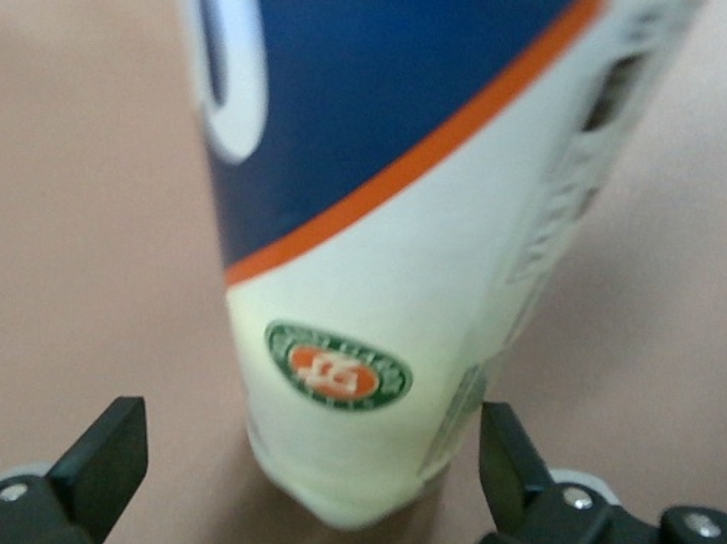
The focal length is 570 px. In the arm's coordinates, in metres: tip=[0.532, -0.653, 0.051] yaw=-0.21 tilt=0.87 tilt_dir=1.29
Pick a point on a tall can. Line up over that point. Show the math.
Tall can: pixel (430, 46)
Spot straight below the gripper: (314, 435)
Gap right in the image ≈ 0.011 m
Gap up in the image ≈ -0.008 m (as if seen from straight overhead; perspective puts the point's pixel above the landing spot)
Image right, in the arm's axes = (cos(yaw), sin(yaw)) = (cos(-0.21), sin(-0.21)) = (0.978, -0.208)
Image up, in the arm's axes = (-sin(yaw), cos(yaw)) = (0.208, 0.978)
Move = gap right × image right + gap up × image up = 0.011 × (0.978, -0.208) + (-0.008) × (0.208, 0.978) = (0.009, -0.010) m
Target = tip + move = (0.532, -0.653) + (0.009, -0.010) = (0.541, -0.663) m
Length of the move = √(0.009² + (-0.010)²) = 0.013 m
Lined up before the move (within 0.02 m)? 0.013 < 0.02, so yes
